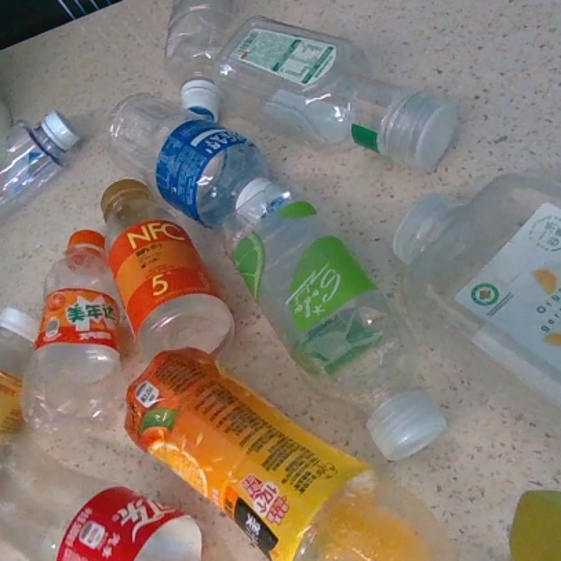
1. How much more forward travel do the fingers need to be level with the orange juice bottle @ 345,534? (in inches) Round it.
3 inches along the approach axis.
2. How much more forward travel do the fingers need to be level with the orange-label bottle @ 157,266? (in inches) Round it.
9 inches along the approach axis.
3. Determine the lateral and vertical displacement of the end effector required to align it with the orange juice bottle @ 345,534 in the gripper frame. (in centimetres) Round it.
Move 4 centimetres right and 10 centimetres down.
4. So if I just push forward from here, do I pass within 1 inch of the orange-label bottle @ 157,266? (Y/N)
N
